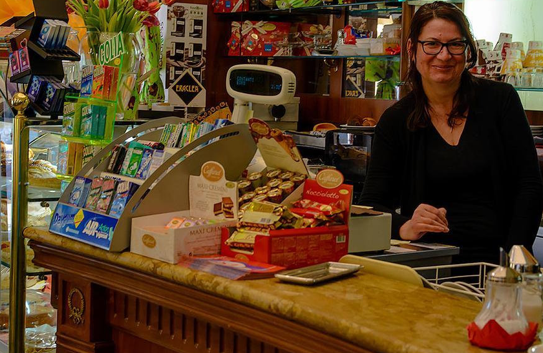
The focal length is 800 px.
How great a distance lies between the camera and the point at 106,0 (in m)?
2.78

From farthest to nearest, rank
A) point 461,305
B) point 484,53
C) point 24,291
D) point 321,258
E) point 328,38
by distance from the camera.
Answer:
point 328,38
point 484,53
point 24,291
point 321,258
point 461,305

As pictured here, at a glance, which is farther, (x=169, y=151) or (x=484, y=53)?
(x=484, y=53)

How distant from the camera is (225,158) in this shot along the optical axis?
6.70ft

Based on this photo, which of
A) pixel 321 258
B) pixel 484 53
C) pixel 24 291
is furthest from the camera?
pixel 484 53

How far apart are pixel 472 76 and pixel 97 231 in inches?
53.2

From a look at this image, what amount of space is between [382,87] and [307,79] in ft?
2.70

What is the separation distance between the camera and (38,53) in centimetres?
256

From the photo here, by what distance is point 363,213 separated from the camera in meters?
1.94

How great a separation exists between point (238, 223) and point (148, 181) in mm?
251

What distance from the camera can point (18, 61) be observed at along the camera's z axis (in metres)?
2.60

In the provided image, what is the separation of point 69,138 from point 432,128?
1.13 meters

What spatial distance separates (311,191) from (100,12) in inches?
51.7

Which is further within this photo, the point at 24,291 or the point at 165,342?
the point at 24,291

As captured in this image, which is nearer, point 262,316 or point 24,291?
point 262,316

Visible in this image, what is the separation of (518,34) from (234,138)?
2821 millimetres

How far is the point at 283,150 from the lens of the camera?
1.95 m

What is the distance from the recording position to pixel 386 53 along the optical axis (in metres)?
4.98

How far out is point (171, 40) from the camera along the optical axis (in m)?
5.91

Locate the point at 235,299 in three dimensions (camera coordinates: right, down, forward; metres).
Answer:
(-0.07, 0.24, 1.59)

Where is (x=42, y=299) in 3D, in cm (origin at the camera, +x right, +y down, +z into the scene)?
(-76, 41, 265)

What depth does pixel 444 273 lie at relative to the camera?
6.84 ft

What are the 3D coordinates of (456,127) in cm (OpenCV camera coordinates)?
(59, -16, 255)
